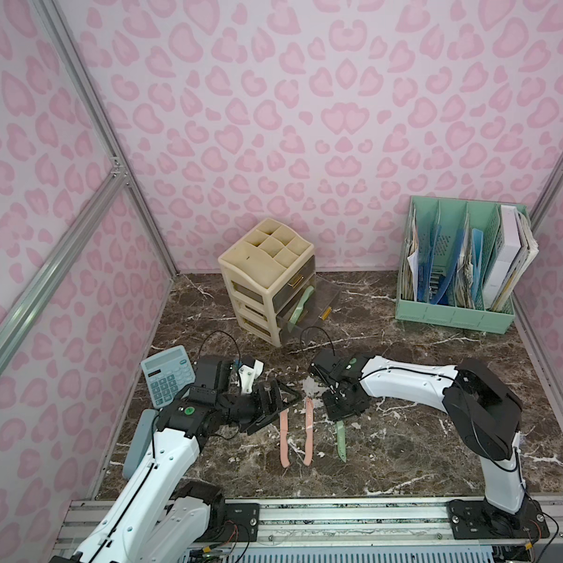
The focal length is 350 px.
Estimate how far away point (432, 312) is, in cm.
104.4
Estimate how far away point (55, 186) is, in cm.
75.0
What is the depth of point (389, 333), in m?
1.070
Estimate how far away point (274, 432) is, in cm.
87.8
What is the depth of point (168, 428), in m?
0.539
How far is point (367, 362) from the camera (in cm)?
66.5
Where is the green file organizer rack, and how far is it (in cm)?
(460, 259), 95.2 cm
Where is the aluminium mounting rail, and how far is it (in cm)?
(410, 524), 76.2 cm
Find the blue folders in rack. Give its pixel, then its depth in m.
(428, 247), 0.986 m
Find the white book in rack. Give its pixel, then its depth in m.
(516, 245), 0.925 m
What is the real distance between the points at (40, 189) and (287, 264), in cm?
53.6
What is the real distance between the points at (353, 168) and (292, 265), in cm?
34.2
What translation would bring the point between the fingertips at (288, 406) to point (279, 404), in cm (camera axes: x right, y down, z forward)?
-0.8, -3.3, -9.9
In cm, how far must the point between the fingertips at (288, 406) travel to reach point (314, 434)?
15.4
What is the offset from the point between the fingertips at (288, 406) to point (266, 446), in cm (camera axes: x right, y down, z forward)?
-6.3, 12.6, 9.0
